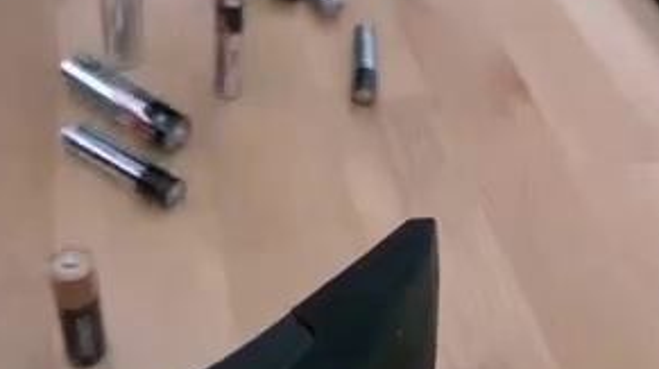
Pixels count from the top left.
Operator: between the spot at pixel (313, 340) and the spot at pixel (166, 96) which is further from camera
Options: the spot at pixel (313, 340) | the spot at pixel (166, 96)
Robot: the spot at pixel (166, 96)
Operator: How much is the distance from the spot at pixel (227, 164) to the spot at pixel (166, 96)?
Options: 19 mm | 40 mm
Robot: 40 mm
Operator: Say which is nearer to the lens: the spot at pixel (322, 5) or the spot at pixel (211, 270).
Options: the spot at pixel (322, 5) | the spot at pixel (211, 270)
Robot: the spot at pixel (211, 270)
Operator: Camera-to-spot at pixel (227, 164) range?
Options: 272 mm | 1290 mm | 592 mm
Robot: 272 mm
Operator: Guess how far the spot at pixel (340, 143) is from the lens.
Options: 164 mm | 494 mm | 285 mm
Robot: 285 mm
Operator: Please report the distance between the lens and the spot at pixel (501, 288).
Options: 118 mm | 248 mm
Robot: 248 mm
